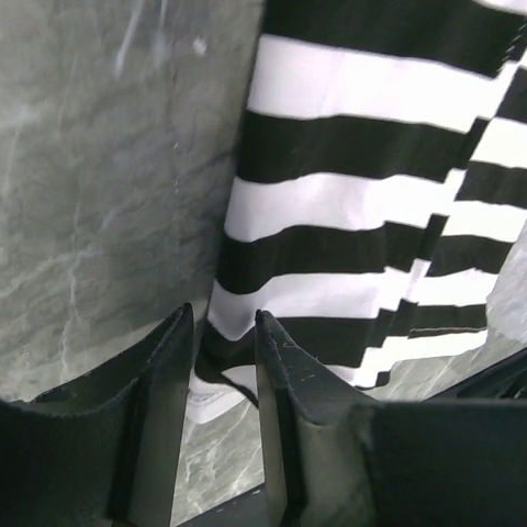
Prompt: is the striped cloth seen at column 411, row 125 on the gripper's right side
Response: yes

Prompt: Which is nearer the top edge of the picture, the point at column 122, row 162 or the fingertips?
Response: the point at column 122, row 162

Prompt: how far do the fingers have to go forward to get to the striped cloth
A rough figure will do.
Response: 5 centimetres

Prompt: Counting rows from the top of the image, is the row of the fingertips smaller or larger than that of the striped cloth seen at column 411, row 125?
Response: larger

